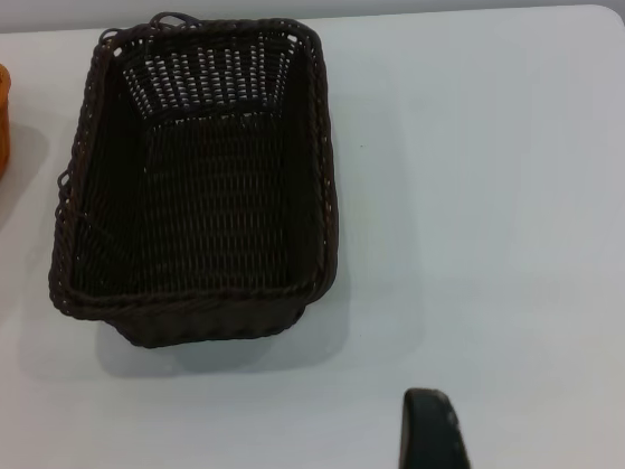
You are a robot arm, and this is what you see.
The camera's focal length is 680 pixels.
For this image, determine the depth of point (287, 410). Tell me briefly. 48.9 cm or so.
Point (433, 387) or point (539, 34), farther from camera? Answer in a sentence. I think point (539, 34).
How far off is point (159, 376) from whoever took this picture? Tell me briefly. Maybe 50.7 cm.
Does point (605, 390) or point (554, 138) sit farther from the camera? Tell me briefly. Point (554, 138), by depth.
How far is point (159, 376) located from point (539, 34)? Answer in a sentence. That's roughly 50.6 cm.
